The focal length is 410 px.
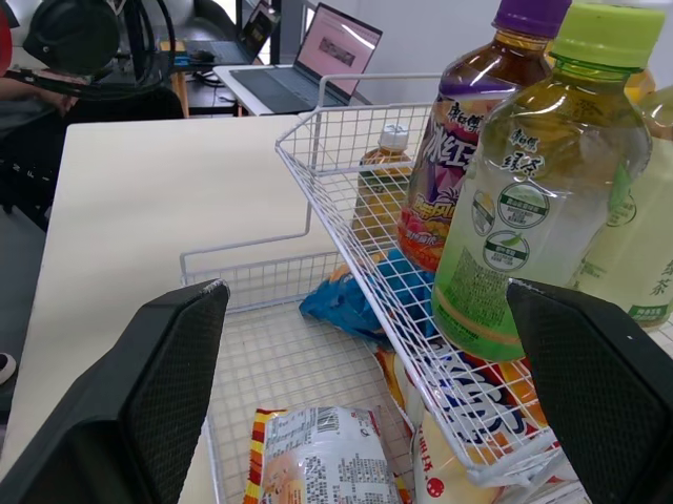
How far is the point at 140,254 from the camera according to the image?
47.0cm

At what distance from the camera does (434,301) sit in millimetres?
248

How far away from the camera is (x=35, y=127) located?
1.006 m

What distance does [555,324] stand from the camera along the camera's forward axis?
8.2cm

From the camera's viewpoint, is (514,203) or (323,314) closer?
(514,203)

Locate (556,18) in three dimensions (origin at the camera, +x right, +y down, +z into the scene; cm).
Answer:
(10.9, -11.8, 20.2)

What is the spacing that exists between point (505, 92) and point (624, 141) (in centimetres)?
7.2

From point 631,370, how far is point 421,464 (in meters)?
0.236

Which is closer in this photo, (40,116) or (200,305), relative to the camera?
(200,305)

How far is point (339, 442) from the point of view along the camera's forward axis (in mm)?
277

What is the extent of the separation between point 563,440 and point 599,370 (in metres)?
0.020

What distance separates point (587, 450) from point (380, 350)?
293 millimetres

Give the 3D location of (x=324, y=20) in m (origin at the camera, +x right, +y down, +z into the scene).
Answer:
(-0.048, -0.812, 1.414)

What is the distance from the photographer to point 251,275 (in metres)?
0.458

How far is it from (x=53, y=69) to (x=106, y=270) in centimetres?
22.5

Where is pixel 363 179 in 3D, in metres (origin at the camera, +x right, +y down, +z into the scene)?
(0.025, -0.075, 0.410)

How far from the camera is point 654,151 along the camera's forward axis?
0.635 feet

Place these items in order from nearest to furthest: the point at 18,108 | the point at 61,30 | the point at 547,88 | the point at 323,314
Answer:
the point at 547,88 < the point at 61,30 < the point at 323,314 < the point at 18,108

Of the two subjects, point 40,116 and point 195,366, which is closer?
point 195,366

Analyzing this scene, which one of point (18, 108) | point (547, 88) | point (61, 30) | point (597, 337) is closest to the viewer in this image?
point (597, 337)

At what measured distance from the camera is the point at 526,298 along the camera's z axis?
9.5 centimetres

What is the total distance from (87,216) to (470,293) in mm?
490

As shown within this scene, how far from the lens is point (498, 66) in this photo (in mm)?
214
